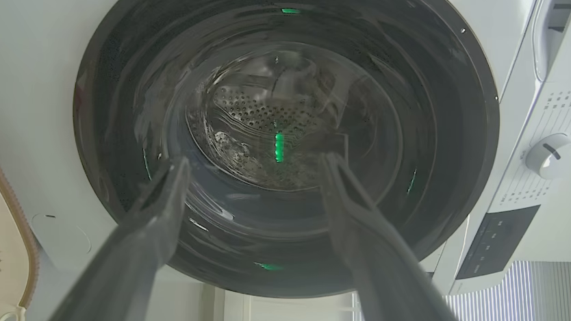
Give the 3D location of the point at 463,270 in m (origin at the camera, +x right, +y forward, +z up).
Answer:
(0.304, 0.602, -0.189)

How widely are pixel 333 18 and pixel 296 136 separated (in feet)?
0.63

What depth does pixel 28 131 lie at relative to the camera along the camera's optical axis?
45.1cm

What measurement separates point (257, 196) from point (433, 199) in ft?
0.83

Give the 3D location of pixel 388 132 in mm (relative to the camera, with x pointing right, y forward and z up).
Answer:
(126, 420, 35)

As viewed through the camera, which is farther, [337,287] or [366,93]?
[337,287]

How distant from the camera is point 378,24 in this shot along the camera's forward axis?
1.058ft

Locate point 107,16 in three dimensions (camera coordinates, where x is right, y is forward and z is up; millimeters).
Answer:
(-186, 328, 151)

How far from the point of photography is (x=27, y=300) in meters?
0.43

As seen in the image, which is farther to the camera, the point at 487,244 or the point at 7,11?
the point at 487,244

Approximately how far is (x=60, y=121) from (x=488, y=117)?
531 millimetres

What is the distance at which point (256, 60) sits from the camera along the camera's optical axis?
0.39m

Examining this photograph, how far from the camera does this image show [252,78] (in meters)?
0.43

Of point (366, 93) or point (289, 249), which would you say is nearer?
point (366, 93)

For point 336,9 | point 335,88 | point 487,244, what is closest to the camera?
point 336,9

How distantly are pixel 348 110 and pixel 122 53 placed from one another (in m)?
0.28

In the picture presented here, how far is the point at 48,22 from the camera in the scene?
359 millimetres

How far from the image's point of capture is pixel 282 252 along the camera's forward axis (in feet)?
1.71

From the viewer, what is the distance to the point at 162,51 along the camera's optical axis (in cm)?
34.9

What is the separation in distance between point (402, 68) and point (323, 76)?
9.4cm

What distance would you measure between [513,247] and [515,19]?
1.324 ft

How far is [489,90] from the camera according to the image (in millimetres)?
355

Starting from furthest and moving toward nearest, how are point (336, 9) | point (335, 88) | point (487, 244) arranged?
point (487, 244)
point (335, 88)
point (336, 9)
